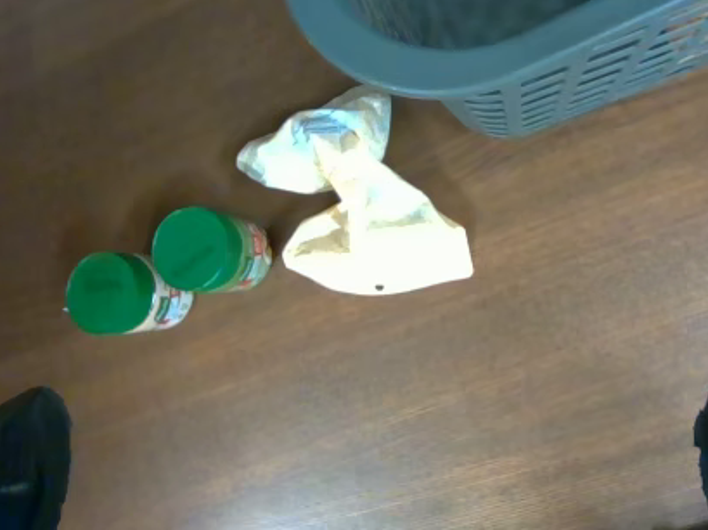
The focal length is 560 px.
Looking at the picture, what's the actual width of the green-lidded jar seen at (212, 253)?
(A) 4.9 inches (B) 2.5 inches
(B)
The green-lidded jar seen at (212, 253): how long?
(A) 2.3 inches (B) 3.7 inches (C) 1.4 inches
(B)
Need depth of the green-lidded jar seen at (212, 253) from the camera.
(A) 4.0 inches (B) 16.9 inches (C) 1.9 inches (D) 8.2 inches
(B)
